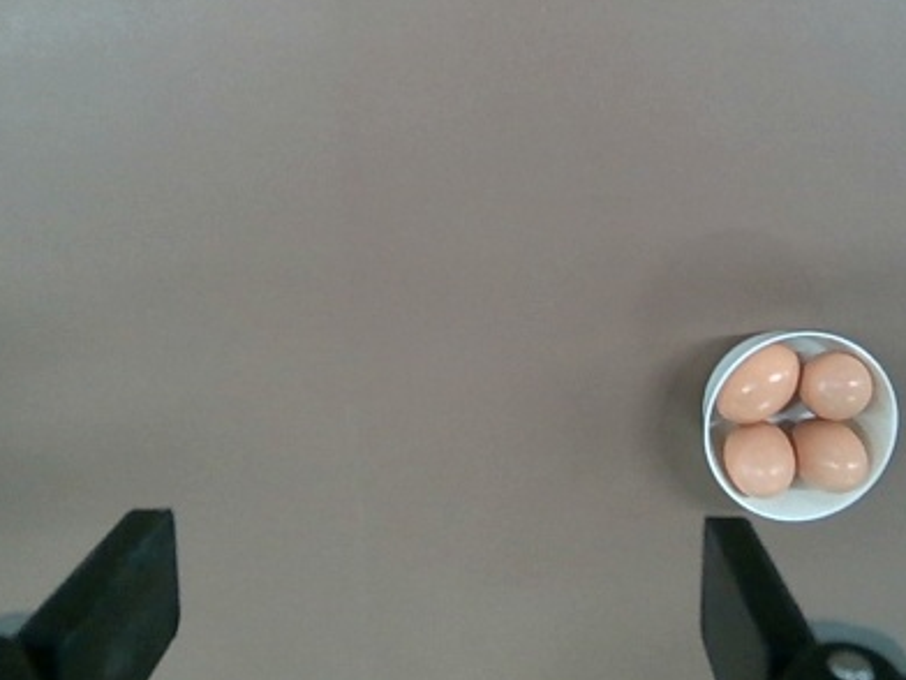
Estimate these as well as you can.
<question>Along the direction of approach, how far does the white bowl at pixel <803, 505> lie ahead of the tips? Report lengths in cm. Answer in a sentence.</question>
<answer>It's 36.1 centimetres.</answer>
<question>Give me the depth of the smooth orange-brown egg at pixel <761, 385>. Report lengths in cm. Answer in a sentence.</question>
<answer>That's 53.6 centimetres.</answer>
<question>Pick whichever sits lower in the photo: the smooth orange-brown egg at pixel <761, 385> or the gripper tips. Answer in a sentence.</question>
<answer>The gripper tips are lower in the photo.</answer>
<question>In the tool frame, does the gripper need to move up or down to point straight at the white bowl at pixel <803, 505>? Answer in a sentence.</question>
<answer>For pointing at the white bowl at pixel <803, 505>, the required vertical shift in the end effector's frame is down.</answer>
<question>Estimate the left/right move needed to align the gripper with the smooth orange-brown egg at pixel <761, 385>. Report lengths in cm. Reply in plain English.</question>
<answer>Roughly 16.7 centimetres to the right for the smooth orange-brown egg at pixel <761, 385>.</answer>
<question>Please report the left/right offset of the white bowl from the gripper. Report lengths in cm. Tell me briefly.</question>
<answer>Probably 19.4 centimetres to the right.</answer>
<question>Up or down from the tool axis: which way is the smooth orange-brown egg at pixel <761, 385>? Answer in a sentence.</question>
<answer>In gripper coordinates, the vertical direction toward the smooth orange-brown egg at pixel <761, 385> is down.</answer>
